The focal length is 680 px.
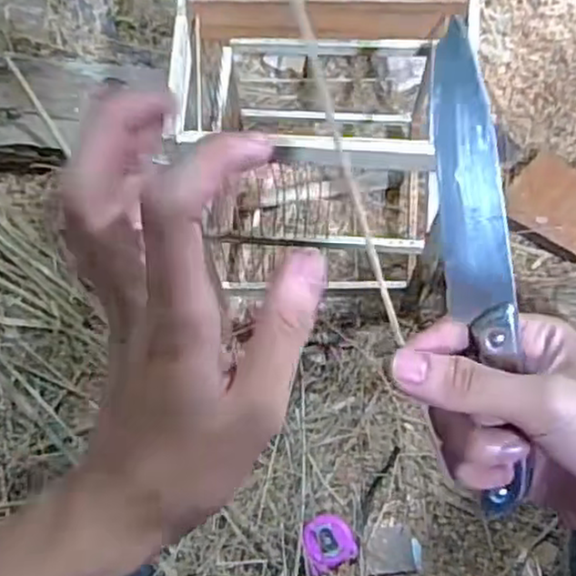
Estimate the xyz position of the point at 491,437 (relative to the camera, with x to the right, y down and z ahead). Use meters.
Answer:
(0.087, 0.065, 0.281)

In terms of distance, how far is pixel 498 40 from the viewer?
93.0 cm

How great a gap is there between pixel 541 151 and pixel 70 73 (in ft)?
1.903

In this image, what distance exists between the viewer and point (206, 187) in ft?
0.714

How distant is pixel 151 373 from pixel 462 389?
0.116 meters

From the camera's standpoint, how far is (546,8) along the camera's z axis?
0.947 metres

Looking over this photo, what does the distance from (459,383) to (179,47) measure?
1.216ft

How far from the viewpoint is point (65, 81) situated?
2.930ft

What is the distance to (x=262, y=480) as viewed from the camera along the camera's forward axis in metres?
0.731

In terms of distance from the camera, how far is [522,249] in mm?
819

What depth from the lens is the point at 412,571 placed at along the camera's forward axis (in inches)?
28.24

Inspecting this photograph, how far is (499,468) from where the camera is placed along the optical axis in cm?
28.3

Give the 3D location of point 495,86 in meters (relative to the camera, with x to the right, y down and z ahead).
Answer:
(0.268, -0.248, 0.915)

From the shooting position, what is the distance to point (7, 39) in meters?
0.953

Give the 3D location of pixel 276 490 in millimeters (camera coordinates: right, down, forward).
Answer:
(-12, 227, 732)
